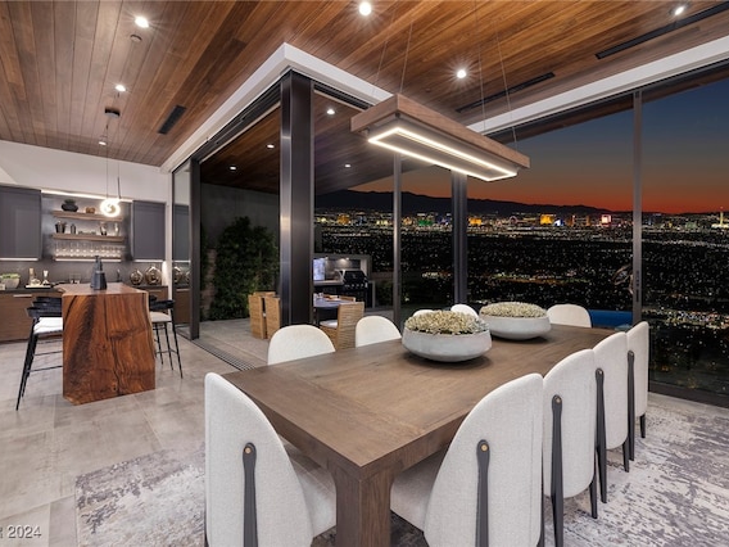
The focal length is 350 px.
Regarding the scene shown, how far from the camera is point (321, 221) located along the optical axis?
329 inches

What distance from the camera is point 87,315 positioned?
131 inches

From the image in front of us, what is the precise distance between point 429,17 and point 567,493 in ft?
10.2

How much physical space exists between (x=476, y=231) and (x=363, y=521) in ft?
14.7

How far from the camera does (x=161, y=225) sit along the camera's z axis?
7010 mm

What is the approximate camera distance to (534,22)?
2670 millimetres

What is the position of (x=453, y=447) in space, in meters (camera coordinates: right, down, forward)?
(0.26, 0.49, 1.00)

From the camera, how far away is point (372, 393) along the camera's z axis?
4.48 ft

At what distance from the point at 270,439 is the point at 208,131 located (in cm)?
470

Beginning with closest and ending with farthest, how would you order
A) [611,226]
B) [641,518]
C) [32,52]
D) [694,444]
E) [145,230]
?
1. [641,518]
2. [694,444]
3. [32,52]
4. [611,226]
5. [145,230]

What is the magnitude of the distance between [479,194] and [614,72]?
191cm

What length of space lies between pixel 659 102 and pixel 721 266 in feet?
5.69

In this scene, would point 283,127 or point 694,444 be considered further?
point 283,127

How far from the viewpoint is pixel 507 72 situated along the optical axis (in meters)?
3.42

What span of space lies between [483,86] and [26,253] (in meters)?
7.10

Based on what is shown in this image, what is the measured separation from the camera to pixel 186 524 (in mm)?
1709

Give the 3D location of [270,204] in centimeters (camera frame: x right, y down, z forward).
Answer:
(-230, -169, 880)

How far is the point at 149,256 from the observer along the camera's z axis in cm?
691

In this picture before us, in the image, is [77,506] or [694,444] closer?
[77,506]

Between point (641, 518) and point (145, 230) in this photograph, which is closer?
point (641, 518)

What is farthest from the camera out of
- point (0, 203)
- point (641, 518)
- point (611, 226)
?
point (0, 203)

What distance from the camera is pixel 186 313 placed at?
720cm

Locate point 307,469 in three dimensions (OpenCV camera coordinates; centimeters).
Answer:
(-22, 76, 139)
